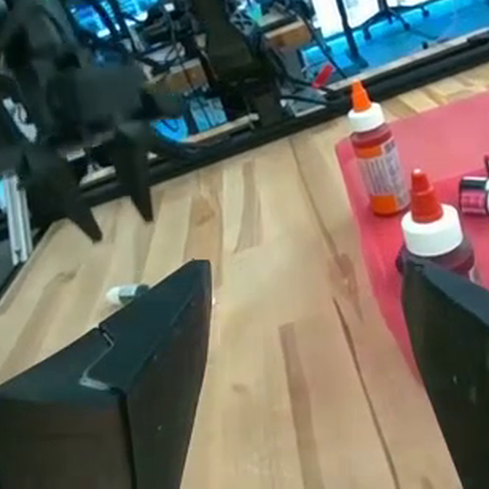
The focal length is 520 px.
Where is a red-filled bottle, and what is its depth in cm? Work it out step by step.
Pixel: (375, 147)
Endpoints: (354, 84), (395, 213)
Size in pixels = √((395 - 354)² + (213 - 84)²) = 135 px
True size ≈ 11.7 cm
Depth = focal length × true size / size in pixels = 520 × 11.7 / 135 = 45.1 cm
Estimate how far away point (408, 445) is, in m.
0.260
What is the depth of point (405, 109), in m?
0.684
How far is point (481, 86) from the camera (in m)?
0.657
